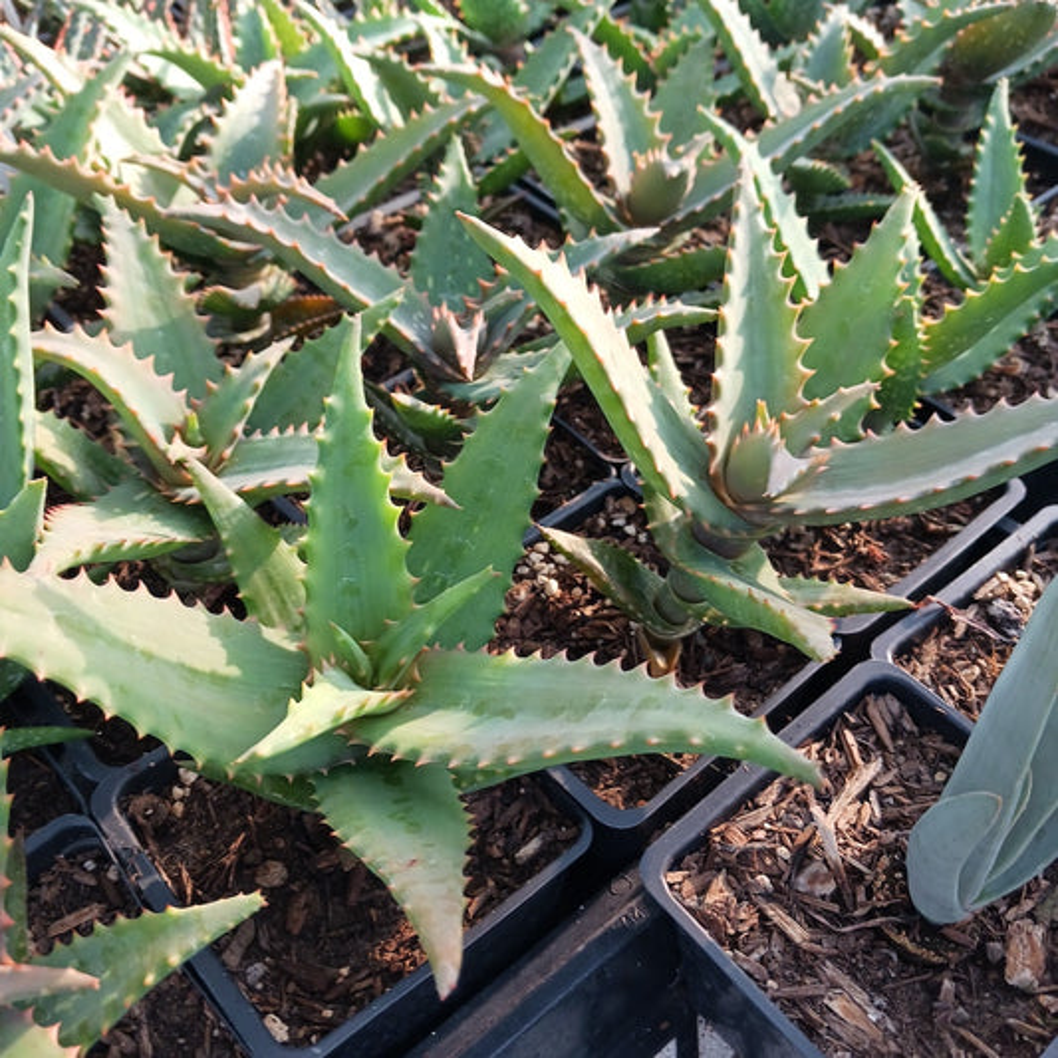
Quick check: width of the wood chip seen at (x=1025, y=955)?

0.010 metres

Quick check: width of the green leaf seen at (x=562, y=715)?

0.025 metres

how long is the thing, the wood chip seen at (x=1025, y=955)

0.020 metres

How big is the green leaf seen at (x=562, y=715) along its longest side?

0.109 metres

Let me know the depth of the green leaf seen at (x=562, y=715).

0.416 metres

